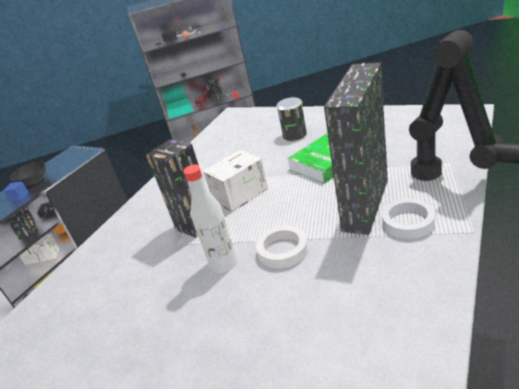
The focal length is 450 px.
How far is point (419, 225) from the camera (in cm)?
87.3
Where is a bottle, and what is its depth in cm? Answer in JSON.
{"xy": [210, 224], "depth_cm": 85.0}
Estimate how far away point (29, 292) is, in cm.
198.6
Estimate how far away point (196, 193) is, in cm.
82.8
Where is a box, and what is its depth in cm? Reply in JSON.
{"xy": [358, 147], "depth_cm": 80.8}
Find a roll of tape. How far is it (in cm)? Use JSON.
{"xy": [282, 258], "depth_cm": 87.8}
